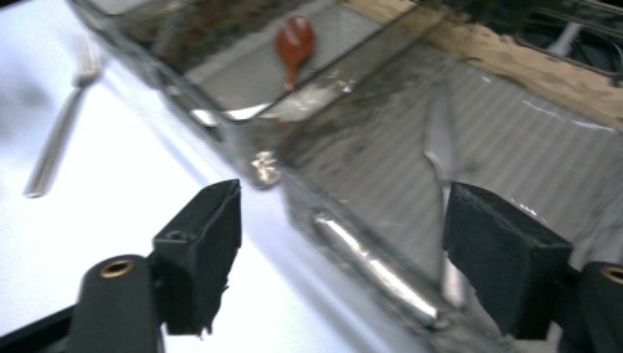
Check whether the distance from the camera to the surface at [243, 52] exceeds 50 cm. (Y/N)

N.

Which is the more faraway one, the surface at [432, 321] or the surface at [584, 63]? Tell me briefly.

The surface at [584, 63].

From this vantage point, how far off is the surface at [160, 224]? A rough figure will do. Tell me briefly.

Somewhere near 23 cm.

Where along the depth axis is the surface at [506, 93], counting from the camera? A rough figure will do. Tell me briefly.

Close to 29 cm.

At what distance from the camera does the surface at [597, 172] appear? A rough figure will do. Tell me briefly.

Looks like 24 cm.

I want to know how far the surface at [52, 172] is from the camera. A rough figure will do. Tell me briefly.

Its depth is about 27 cm.

What is the Euclidean distance between the surface at [243, 52] and the surface at [432, 321]? A rough figure will do. Tell me briefly.

I get 31 cm.

In the actual world, the surface at [52, 172] is how far from the surface at [597, 172]? A rough figure will do. Tell me briefly.

Approximately 43 cm.

